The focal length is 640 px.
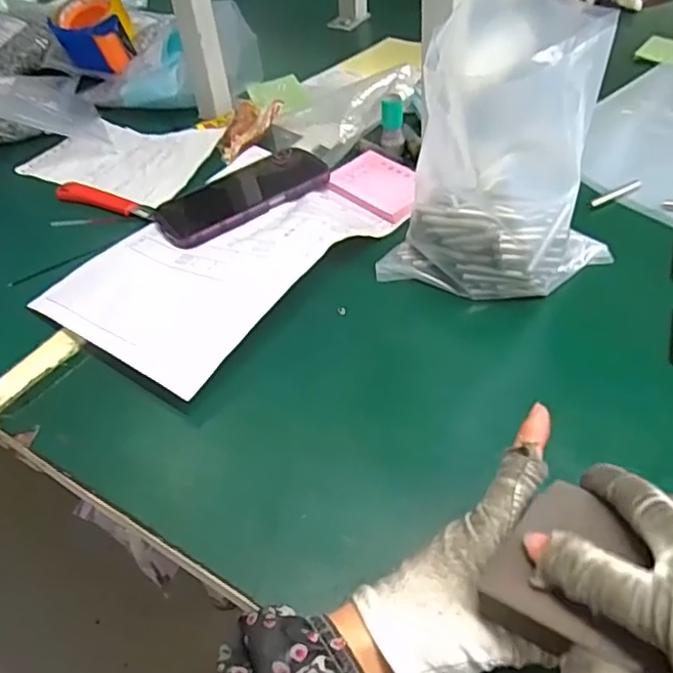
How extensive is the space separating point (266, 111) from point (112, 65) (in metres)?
0.33

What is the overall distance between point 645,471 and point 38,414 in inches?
16.44

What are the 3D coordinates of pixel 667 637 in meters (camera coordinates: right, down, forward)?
(0.114, 0.104, 0.222)

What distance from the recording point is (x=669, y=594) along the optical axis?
228 millimetres

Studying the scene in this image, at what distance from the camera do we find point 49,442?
44.9 centimetres

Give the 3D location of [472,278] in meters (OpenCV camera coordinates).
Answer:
(0.107, -0.046, 0.507)

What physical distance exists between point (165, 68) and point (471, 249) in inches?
18.35

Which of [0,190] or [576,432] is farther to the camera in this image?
[0,190]

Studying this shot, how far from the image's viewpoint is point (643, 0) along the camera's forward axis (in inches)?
36.43

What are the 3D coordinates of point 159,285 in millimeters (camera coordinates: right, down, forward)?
(-156, -45, 556)

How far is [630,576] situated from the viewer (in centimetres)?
24.1

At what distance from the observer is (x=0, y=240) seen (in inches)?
29.77

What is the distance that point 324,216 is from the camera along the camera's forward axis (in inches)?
22.80

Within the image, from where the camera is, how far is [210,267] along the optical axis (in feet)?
1.84

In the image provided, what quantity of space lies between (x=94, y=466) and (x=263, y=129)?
16.80 inches

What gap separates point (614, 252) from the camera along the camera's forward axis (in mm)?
547

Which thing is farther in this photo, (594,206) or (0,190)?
(0,190)

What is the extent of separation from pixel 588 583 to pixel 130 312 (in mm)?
423

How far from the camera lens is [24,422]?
0.46 meters

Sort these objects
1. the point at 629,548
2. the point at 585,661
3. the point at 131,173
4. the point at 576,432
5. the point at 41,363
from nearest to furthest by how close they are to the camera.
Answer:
1. the point at 585,661
2. the point at 629,548
3. the point at 576,432
4. the point at 41,363
5. the point at 131,173

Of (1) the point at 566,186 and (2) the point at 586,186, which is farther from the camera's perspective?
(2) the point at 586,186

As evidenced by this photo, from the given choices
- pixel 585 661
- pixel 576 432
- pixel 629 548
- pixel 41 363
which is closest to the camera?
pixel 585 661

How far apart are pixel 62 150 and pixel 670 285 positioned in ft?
2.29
